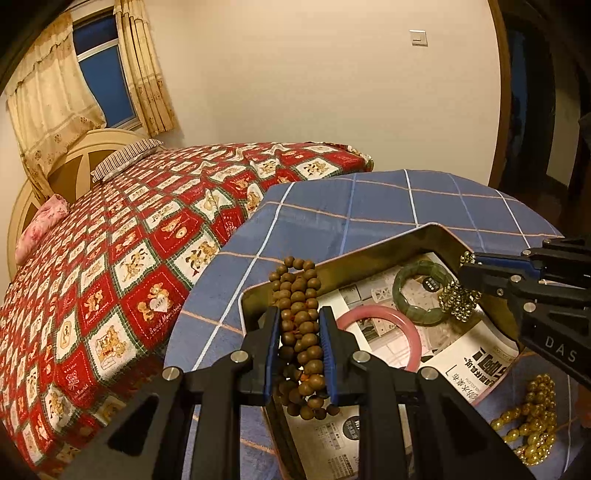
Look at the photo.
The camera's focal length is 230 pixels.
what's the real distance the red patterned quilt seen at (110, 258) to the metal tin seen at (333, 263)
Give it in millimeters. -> 391 mm
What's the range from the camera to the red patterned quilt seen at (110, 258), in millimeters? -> The camera is 309 mm from the red patterned quilt seen at (110, 258).
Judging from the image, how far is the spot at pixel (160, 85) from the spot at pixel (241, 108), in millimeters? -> 830 mm or so.
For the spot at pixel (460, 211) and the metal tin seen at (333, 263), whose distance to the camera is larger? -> The spot at pixel (460, 211) is more distant.
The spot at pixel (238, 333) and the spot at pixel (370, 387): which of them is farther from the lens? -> The spot at pixel (238, 333) is farther.
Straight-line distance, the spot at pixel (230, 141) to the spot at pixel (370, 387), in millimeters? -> It's about 2359 mm.
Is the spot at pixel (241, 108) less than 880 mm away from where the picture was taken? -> No.
